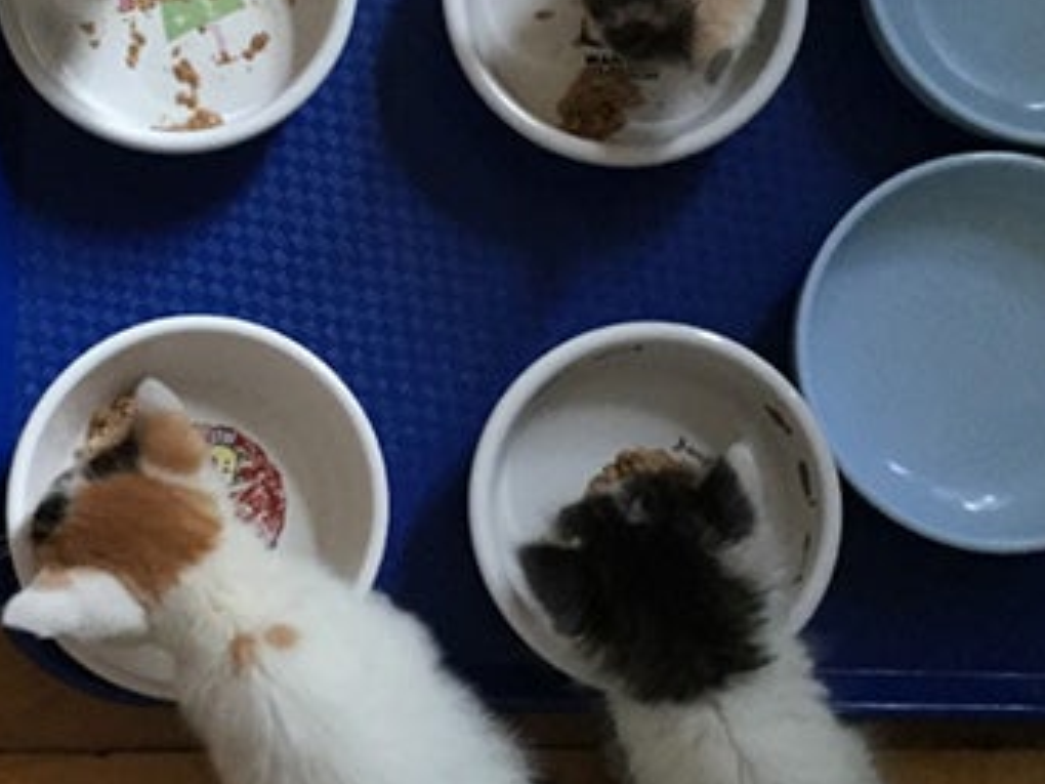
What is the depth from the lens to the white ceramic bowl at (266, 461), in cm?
62.0
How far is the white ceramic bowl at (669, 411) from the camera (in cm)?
63.6
